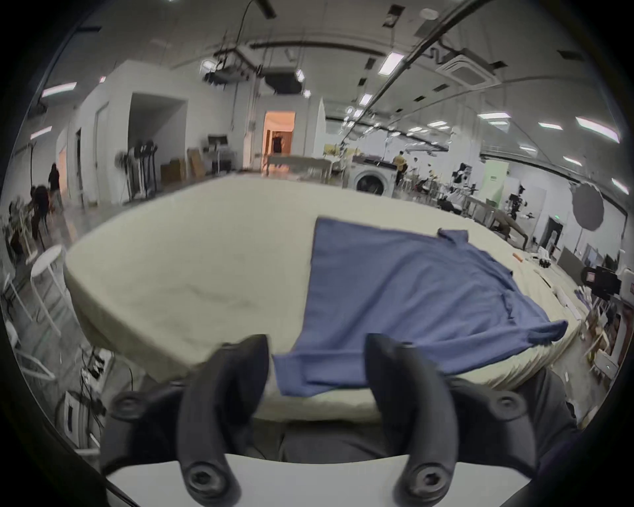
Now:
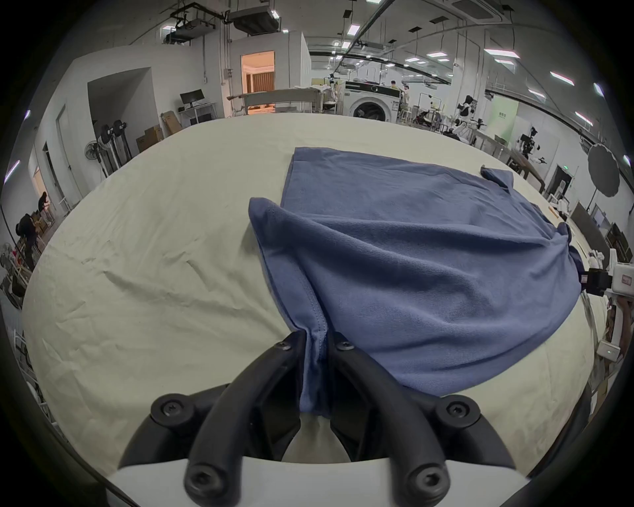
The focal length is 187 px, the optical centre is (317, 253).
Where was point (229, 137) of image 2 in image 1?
[271, 198]
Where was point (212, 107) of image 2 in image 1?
[233, 155]
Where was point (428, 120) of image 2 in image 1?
[427, 188]
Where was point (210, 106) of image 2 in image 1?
[232, 153]
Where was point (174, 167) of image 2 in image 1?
[240, 210]
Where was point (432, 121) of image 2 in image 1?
[430, 189]
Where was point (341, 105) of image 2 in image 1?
[347, 175]
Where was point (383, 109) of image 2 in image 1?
[382, 181]
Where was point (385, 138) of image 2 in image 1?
[373, 212]
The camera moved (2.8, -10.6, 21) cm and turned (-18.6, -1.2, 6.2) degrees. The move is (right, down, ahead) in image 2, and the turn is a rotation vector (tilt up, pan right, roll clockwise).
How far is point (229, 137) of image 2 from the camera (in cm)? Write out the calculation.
In image 1: (271, 198)
Lens distortion: too large to triangulate
Depth by eye ≈ 39.4 cm
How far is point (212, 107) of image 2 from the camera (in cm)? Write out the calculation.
In image 1: (233, 155)
Lens distortion: too large to triangulate
Depth by eye ≈ 408.3 cm
